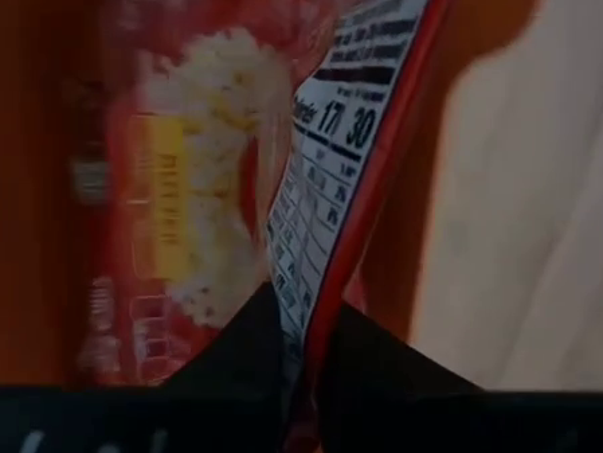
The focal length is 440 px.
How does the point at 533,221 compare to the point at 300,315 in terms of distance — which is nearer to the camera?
the point at 300,315

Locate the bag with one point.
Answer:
(356,160)

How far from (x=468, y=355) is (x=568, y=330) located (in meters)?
0.077

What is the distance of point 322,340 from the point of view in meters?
0.081

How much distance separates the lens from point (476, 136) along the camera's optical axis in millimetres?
276

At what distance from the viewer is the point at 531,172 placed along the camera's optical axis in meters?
0.290

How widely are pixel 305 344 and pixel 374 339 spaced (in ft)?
0.047

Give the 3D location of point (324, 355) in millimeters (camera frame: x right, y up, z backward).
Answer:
(4, -24, -82)

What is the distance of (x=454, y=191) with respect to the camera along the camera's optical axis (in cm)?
28.2

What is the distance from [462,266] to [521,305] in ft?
0.187

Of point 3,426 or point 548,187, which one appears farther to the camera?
point 548,187

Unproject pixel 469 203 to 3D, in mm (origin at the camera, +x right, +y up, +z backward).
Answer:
(105, 14, -286)

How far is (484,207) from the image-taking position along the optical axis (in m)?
0.289

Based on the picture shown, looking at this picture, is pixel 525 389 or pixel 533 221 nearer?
pixel 533 221

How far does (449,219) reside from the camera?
0.286 metres

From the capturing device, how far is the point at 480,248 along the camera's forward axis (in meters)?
0.296

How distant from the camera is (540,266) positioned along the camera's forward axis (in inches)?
12.19

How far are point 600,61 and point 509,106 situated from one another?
6.3cm
